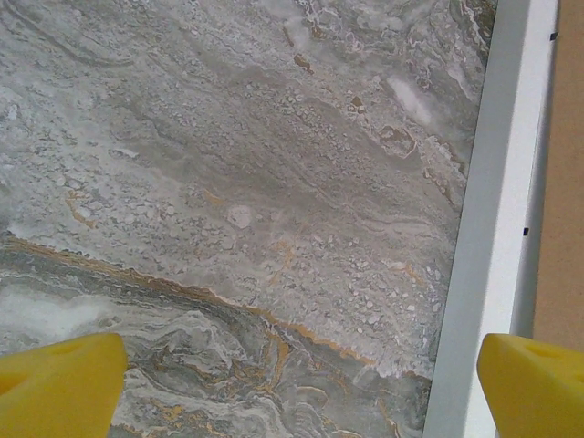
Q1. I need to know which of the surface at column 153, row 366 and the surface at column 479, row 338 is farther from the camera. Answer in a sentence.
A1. The surface at column 479, row 338, it's more distant.

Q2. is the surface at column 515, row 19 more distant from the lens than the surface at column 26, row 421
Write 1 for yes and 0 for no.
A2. 1

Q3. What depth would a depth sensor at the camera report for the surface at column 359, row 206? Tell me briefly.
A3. Looks like 17.9 cm.

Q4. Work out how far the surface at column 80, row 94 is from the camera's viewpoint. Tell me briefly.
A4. Approximately 14.3 cm.

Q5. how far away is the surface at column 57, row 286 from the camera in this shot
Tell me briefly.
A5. Looks like 13.4 cm.

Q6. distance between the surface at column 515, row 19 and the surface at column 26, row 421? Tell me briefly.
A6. About 27.3 cm apart.

